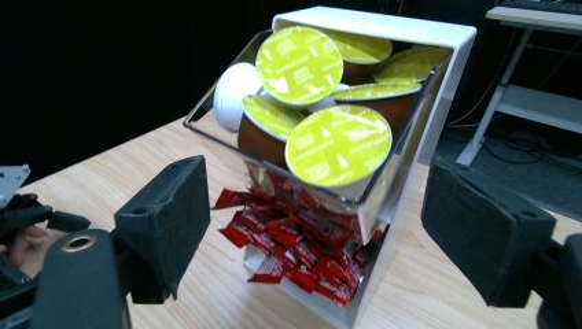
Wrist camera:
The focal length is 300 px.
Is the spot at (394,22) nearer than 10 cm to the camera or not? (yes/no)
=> no
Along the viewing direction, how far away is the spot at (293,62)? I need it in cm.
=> Estimated at 18.0 cm.
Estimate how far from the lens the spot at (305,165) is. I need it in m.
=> The spot at (305,165) sits about 0.147 m away.
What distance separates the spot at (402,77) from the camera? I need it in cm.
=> Estimated at 21.1 cm.
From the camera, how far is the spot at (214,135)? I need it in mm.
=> Roughly 211 mm from the viewpoint.
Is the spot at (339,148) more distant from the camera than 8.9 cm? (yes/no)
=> yes
